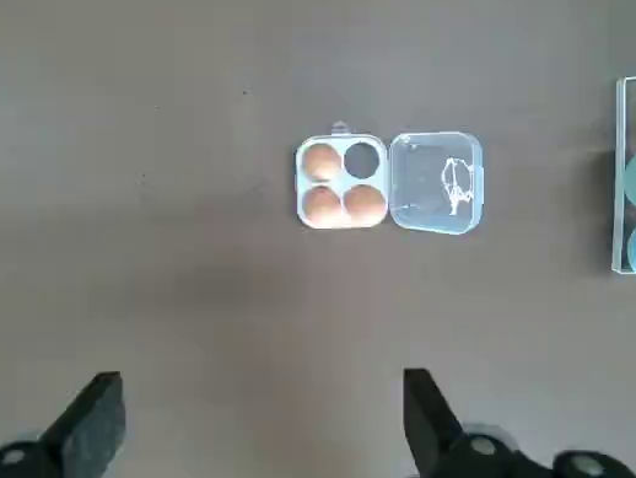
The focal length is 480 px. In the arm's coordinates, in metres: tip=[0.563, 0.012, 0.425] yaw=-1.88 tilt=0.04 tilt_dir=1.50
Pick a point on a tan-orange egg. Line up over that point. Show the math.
Tan-orange egg: at (323, 210)
Where the gripper would land: (299, 212)
Gap right in the picture ≈ 0.027 m
Gap up in the picture ≈ 0.004 m
Picture right, in the arm's axes = (cos(yaw), sin(yaw)) = (cos(-1.88), sin(-1.88)) = (-0.304, -0.953)
Picture up, in the arm's axes = (-sin(yaw), cos(yaw)) = (0.953, -0.304)
Move = gap right × picture right + gap up × picture up = 0.027 × (-0.304, -0.953) + 0.004 × (0.953, -0.304) = (-0.004, -0.027) m
Goal = tip + move = (0.563, 0.012) + (-0.004, -0.027) = (0.559, -0.015) m
Distance to move = √((-0.004)² + (-0.027)²) = 0.027 m
Lined up before moving (within 0.02 m)? 0.027 ≥ 0.02, so no
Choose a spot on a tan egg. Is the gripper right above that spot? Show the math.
Tan egg: at (321, 157)
Where the gripper would land: (299, 212)
Gap right in the picture ≈ 0.024 m
Gap up in the picture ≈ 0.061 m
Picture right, in the arm's axes = (cos(yaw), sin(yaw)) = (cos(-1.88), sin(-1.88)) = (-0.304, -0.953)
Picture up, in the arm's axes = (-sin(yaw), cos(yaw)) = (0.953, -0.304)
Move = gap right × picture right + gap up × picture up = 0.024 × (-0.304, -0.953) + 0.061 × (0.953, -0.304) = (0.051, -0.041) m
Goal = tip + move = (0.563, 0.012) + (0.051, -0.041) = (0.614, -0.029) m
Distance to move = √(0.051² + (-0.041)²) = 0.065 m
Lined up (within 0.02 m)? 0.065 ≥ 0.02, so no
